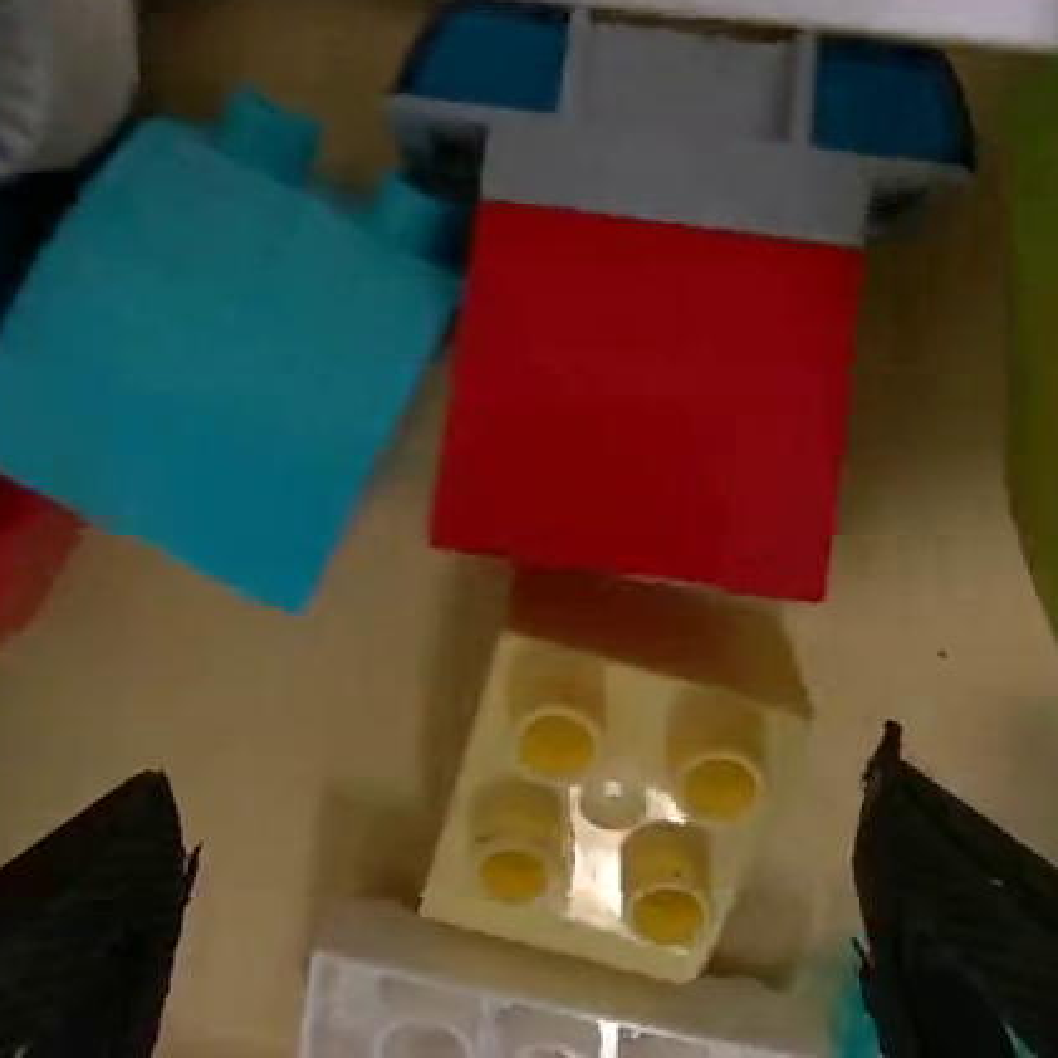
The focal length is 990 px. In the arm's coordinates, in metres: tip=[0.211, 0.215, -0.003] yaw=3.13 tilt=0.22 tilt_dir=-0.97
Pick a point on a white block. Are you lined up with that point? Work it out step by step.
White block: at (521, 1016)
Going straight down, the gripper lands at: (528, 785)
Offset right in the picture: about -0.003 m
Offset up in the picture: about -0.043 m
Picture right, in the arm's axes = (cos(yaw), sin(yaw)) = (cos(3.13), sin(3.13)) = (-1.000, 0.012)
Picture up, in the arm's axes = (-sin(yaw), cos(yaw)) = (-0.012, -1.000)
Move = offset right * picture right + offset up * picture up = -0.003 * (-1.000, 0.012) + (-0.043) * (-0.012, -1.000) = (0.004, 0.043) m
Target = tip + move = (0.211, 0.215) + (0.004, 0.043) = (0.215, 0.258) m
Distance to move = sqrt(0.004^2 + 0.043^2) = 0.043 m
Lined up (within 0.02 m)? 0.043 >= 0.02, so no
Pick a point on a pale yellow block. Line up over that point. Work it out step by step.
Pale yellow block: at (619, 785)
Going straight down, the gripper lands at: (528, 785)
Offset right in the picture: about 0.009 m
Offset up in the picture: about -0.001 m
Picture right, in the arm's axes = (cos(yaw), sin(yaw)) = (cos(3.13), sin(3.13)) = (-1.000, 0.012)
Picture up, in the arm's axes = (-sin(yaw), cos(yaw)) = (-0.012, -1.000)
Move = offset right * picture right + offset up * picture up = 0.009 * (-1.000, 0.012) + (-0.001) * (-0.012, -1.000) = (-0.009, 0.001) m
Target = tip + move = (0.211, 0.215) + (-0.009, 0.001) = (0.202, 0.216) m
Distance to move = sqrt((-0.009)^2 + 0.001^2) = 0.009 m
Lined up already (within 0.02 m)? 0.009 < 0.02, so yes
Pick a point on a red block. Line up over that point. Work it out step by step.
Red block: at (647, 390)
Going straight down, the gripper lands at: (528, 785)
Offset right in the picture: about 0.011 m
Offset up in the picture: about 0.043 m
Picture right, in the arm's axes = (cos(yaw), sin(yaw)) = (cos(3.13), sin(3.13)) = (-1.000, 0.012)
Picture up, in the arm's axes = (-sin(yaw), cos(yaw)) = (-0.012, -1.000)
Move = offset right * picture right + offset up * picture up = 0.011 * (-1.000, 0.012) + 0.043 * (-0.012, -1.000) = (-0.012, -0.043) m
Target = tip + move = (0.211, 0.215) + (-0.012, -0.043) = (0.199, 0.172) m
Distance to move = sqrt((-0.012)^2 + (-0.043)^2) = 0.045 m
Lined up already (within 0.02 m)? 0.045 >= 0.02, so no
